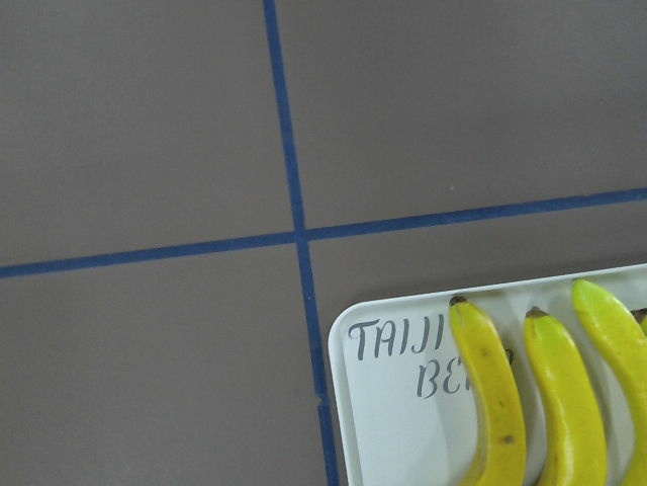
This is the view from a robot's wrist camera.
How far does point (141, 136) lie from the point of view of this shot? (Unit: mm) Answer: 394 mm
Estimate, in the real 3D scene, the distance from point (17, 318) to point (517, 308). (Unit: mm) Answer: 416 mm
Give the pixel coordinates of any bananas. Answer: (495, 405)
